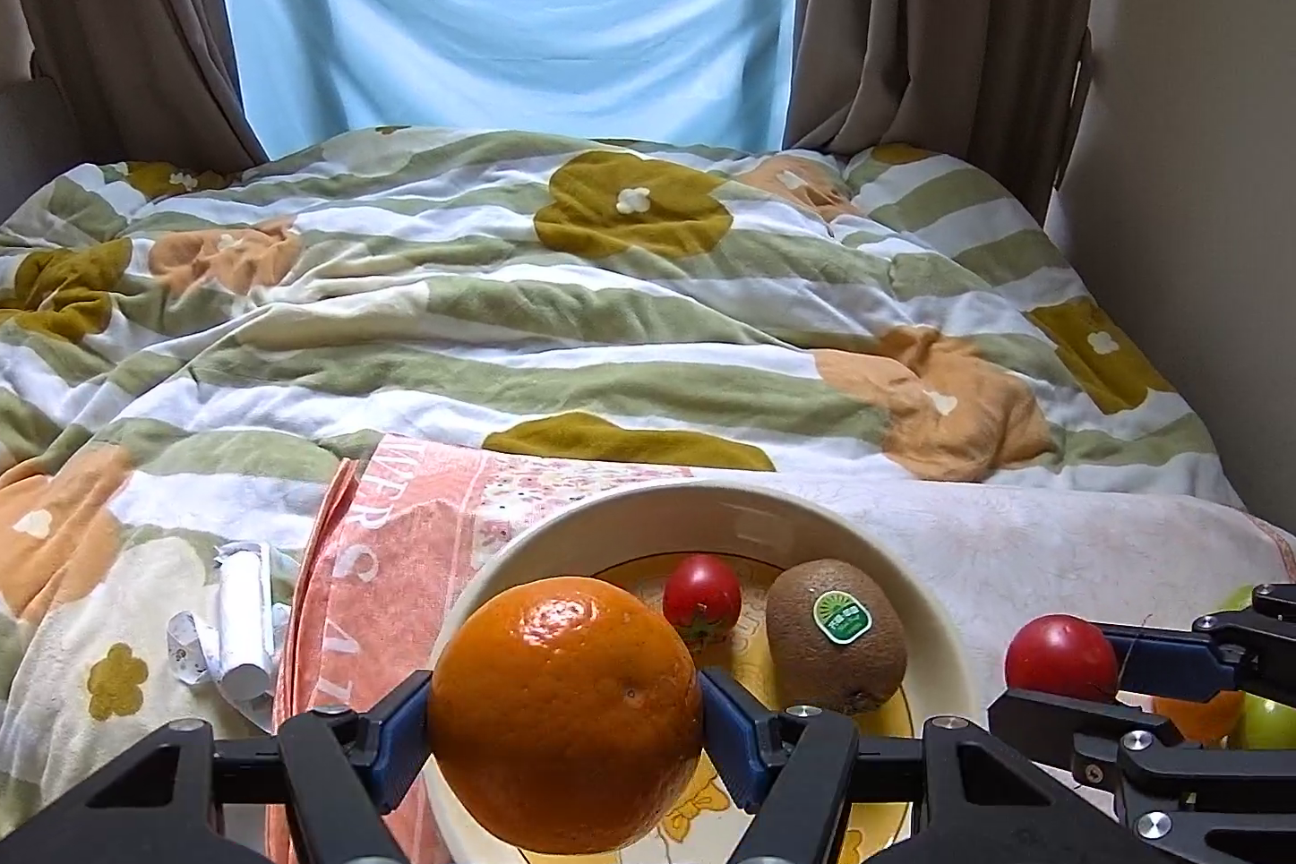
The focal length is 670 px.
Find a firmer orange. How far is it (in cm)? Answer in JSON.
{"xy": [567, 708], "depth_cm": 11.8}
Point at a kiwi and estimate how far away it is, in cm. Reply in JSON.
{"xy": [836, 631], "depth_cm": 21.8}
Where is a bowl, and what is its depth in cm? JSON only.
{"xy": [626, 538], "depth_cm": 27.6}
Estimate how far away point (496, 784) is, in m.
0.12
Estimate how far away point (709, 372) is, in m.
0.64
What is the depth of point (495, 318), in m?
0.70
